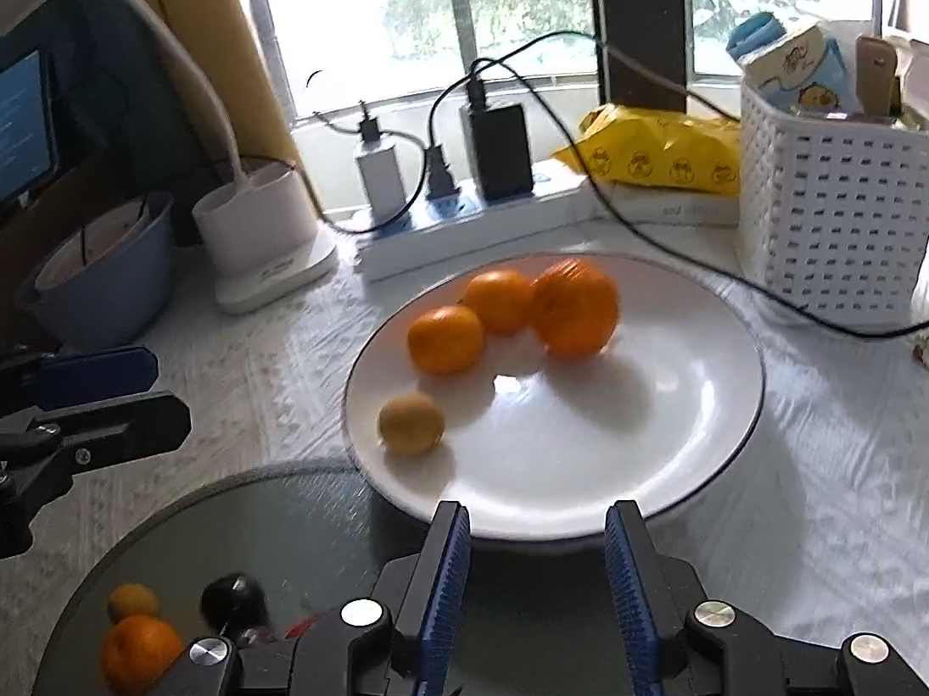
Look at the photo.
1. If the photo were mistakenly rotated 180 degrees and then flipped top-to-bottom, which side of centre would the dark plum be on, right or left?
Right.
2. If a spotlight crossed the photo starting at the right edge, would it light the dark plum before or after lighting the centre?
After.
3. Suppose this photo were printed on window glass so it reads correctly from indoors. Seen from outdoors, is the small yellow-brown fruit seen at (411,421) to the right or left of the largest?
Right.
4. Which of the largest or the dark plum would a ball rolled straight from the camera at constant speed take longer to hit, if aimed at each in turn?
The largest.
